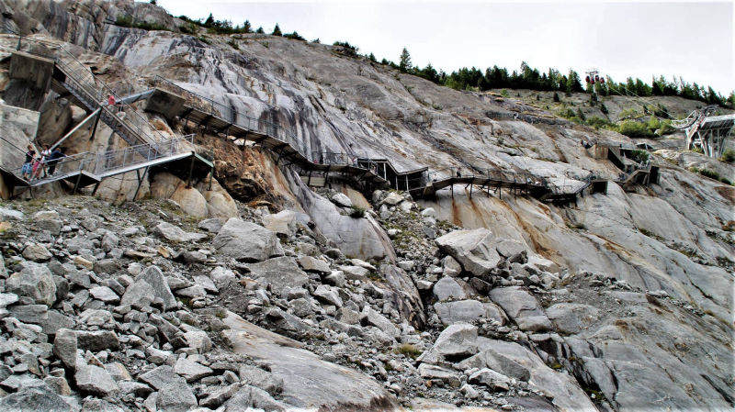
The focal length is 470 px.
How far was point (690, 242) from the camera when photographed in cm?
3588

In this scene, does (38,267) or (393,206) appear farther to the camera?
(393,206)

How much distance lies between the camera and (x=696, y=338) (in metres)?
17.0

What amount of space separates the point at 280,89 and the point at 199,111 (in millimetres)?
14788

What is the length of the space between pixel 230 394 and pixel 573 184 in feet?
127

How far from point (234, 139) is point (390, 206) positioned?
32.5 feet

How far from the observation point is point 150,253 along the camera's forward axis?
11.7 metres

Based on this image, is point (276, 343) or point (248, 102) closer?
point (276, 343)

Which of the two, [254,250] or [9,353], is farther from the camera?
[254,250]

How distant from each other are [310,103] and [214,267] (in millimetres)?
25547

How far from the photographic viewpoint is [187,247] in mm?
13352

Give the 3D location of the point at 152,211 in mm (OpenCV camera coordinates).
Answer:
(-7239, 186, 15703)

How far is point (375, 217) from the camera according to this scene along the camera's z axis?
85.5 ft

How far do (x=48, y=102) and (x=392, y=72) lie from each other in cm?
5652

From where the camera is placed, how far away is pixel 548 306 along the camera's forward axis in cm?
1856

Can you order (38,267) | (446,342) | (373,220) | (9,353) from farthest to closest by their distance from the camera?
(373,220), (446,342), (38,267), (9,353)

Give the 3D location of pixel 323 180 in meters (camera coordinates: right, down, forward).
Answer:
(-2.71, -1.60, 28.88)

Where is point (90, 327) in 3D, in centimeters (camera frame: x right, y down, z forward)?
(-444, 195, 746)

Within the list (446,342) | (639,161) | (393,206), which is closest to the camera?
(446,342)

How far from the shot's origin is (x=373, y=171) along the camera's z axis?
31609 millimetres

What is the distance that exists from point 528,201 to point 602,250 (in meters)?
8.34

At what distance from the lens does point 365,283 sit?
1641 cm

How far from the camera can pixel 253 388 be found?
21.7ft
